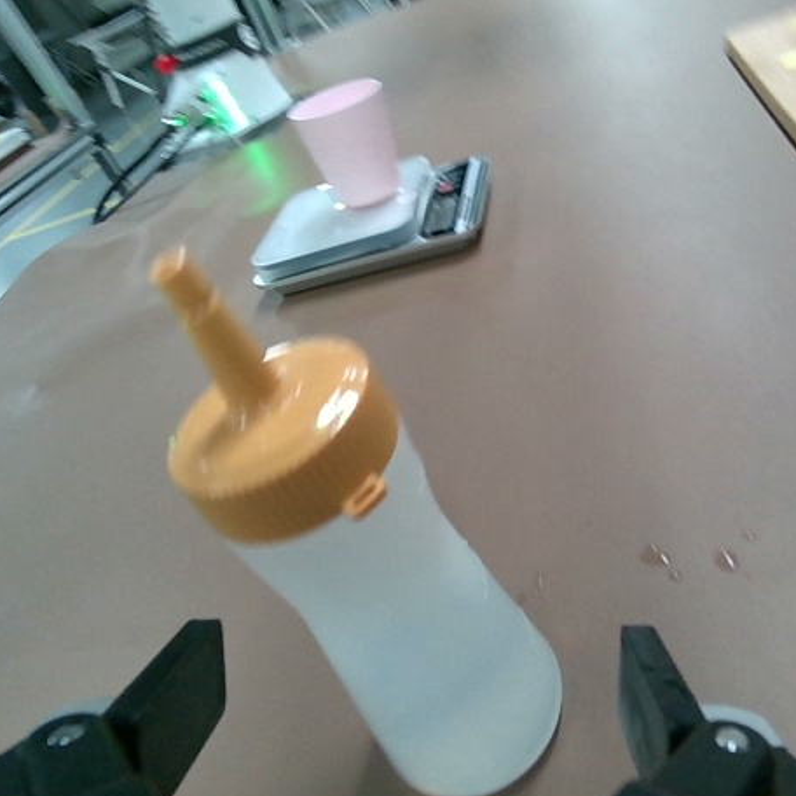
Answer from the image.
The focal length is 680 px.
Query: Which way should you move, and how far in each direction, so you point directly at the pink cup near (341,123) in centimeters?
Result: 8.6 centimetres left and 22.3 centimetres up
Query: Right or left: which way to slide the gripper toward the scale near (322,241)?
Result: Left
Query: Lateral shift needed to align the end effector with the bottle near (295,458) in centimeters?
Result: 2.6 centimetres left
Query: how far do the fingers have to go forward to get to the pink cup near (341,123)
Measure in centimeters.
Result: 38.1 centimetres
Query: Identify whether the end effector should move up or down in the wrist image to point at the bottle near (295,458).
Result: Up
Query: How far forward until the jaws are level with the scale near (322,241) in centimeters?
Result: 40.6 centimetres
